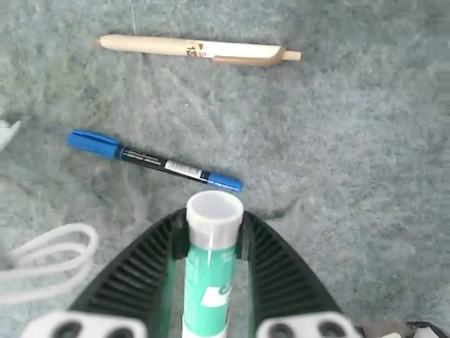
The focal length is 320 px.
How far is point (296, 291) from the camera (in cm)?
8.9
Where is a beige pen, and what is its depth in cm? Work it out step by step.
Pixel: (200, 49)
Opposite edges: (99, 43), (300, 58)
Span in pixels = √((300 − 99)² + (58 − 43)²) = 202 px
Actual span ≈ 14.4 cm
Depth = focal length × actual span / span in pixels = 320 × 14.4 / 202 = 22.8 cm
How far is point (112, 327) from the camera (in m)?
0.07
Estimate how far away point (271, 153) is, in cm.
23.8
